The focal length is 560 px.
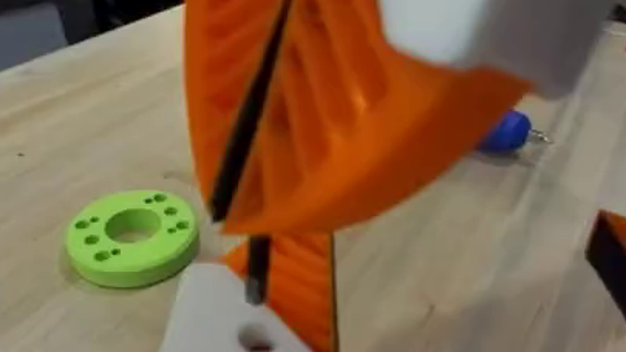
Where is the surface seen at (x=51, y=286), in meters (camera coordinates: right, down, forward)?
(-0.174, 0.074, 0.378)

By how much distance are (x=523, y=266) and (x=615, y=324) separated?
0.07 metres

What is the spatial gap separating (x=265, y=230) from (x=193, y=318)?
0.080 feet

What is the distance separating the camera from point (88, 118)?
55.8cm

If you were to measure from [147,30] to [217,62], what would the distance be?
666 mm

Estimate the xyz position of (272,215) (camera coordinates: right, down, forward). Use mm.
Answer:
(-8, 8, 117)

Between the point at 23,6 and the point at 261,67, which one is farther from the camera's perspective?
the point at 23,6

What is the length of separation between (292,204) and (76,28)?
2.94 metres

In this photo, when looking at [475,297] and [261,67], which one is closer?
[261,67]

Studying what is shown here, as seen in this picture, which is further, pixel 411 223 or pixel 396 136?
pixel 411 223

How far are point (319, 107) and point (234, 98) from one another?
0.101ft

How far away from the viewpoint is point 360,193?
10.7 cm

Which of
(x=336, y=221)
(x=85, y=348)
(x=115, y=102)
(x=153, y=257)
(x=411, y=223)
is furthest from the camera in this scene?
(x=115, y=102)

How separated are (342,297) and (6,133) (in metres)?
0.36

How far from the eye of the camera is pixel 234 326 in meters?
0.12

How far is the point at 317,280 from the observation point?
0.13 metres

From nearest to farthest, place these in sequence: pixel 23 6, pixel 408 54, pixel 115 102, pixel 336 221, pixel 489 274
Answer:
pixel 408 54 → pixel 336 221 → pixel 489 274 → pixel 115 102 → pixel 23 6

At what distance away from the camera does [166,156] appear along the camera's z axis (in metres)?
0.51

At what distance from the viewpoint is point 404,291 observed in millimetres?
386

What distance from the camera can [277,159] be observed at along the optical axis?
4.55 inches

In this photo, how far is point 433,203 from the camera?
0.47m

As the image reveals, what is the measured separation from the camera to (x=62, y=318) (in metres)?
0.36

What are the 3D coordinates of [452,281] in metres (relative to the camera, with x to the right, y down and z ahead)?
(0.099, 0.076, 0.395)
